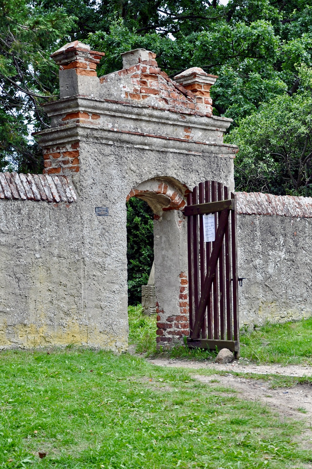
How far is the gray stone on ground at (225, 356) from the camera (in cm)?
734.0
